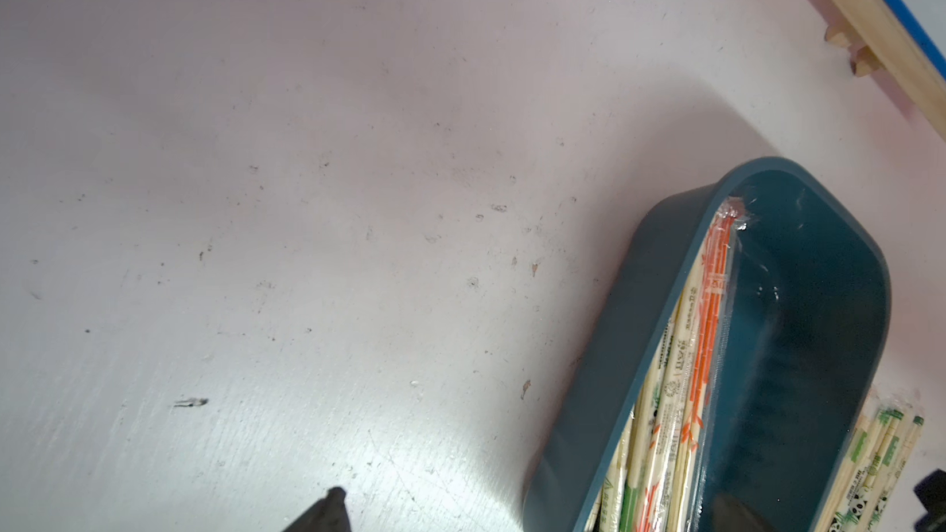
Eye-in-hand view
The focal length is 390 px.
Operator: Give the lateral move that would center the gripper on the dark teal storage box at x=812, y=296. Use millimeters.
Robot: 196 millimeters to the right
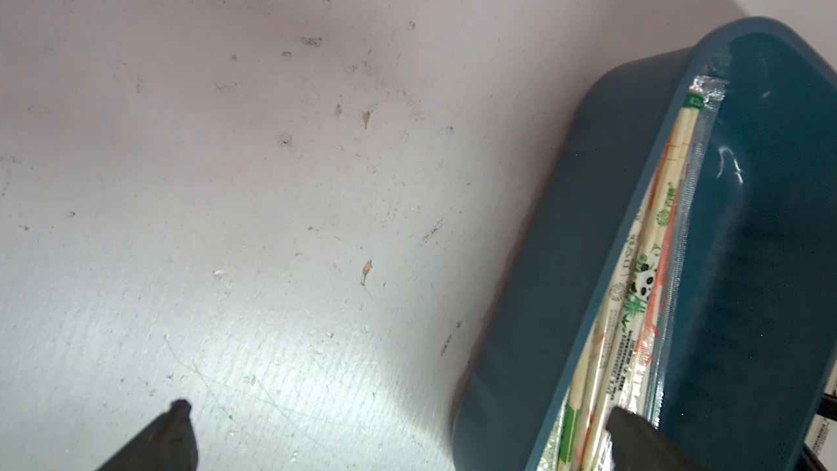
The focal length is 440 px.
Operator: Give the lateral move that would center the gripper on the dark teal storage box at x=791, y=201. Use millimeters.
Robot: 224 millimeters to the right
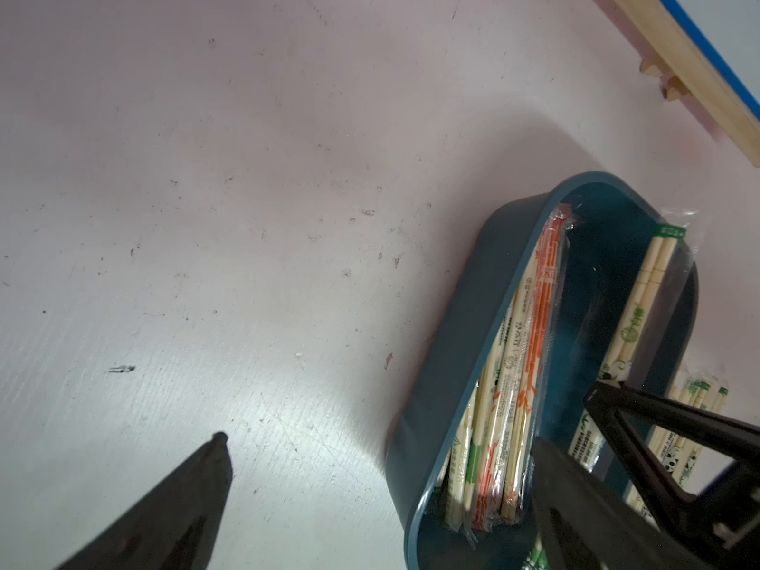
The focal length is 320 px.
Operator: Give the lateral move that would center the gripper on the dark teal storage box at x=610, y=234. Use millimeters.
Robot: 170 millimeters to the right
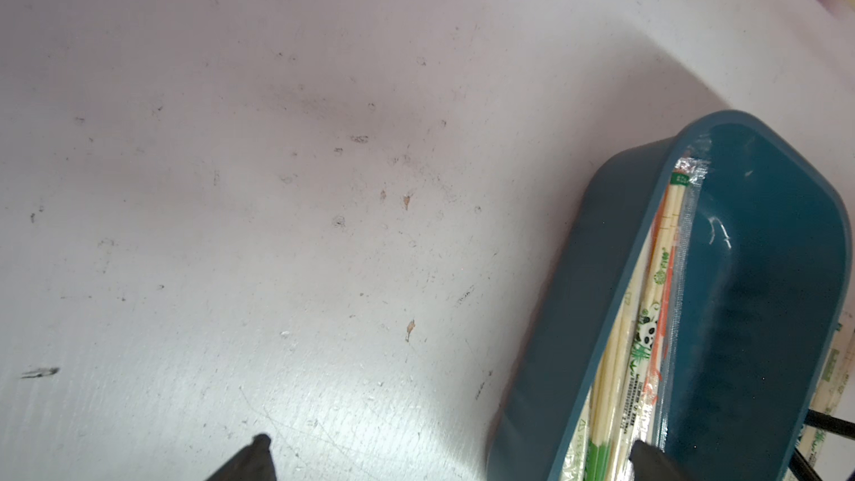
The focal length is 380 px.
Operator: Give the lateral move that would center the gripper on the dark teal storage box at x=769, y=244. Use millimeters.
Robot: 214 millimeters to the right
